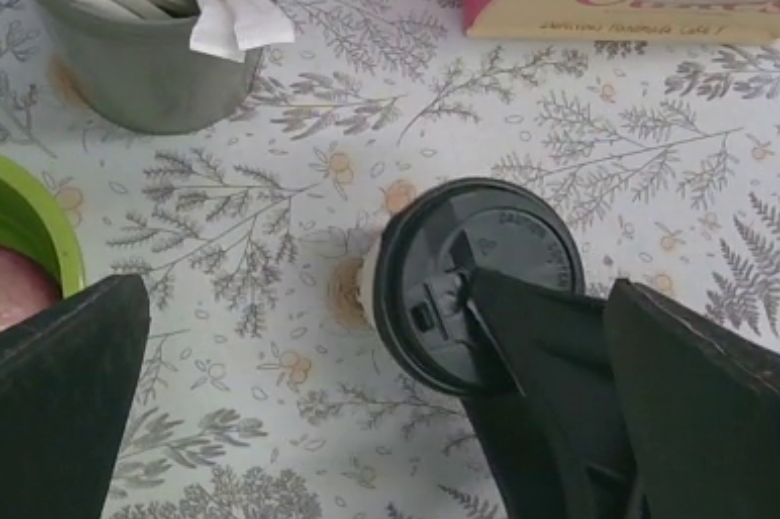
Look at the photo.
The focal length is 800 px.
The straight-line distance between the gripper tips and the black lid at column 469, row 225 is 17.0 cm.
